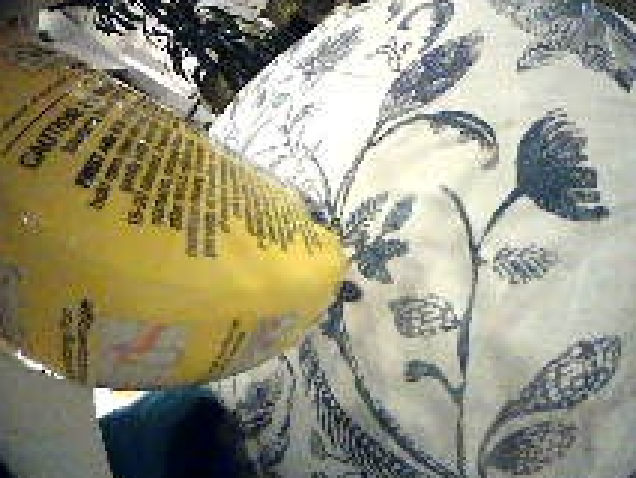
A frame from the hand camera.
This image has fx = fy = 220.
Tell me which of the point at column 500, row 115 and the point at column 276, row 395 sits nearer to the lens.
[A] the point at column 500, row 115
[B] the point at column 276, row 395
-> A
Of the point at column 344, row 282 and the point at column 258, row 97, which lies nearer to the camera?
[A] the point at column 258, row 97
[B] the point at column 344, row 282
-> B
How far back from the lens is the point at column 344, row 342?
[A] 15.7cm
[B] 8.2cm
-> B
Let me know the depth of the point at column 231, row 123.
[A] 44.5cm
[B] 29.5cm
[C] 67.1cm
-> B
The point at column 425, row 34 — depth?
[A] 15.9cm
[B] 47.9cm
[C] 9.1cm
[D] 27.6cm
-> C
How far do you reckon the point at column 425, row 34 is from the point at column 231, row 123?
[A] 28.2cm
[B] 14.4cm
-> A
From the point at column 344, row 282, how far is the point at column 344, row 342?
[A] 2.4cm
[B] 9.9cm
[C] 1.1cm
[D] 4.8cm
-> A
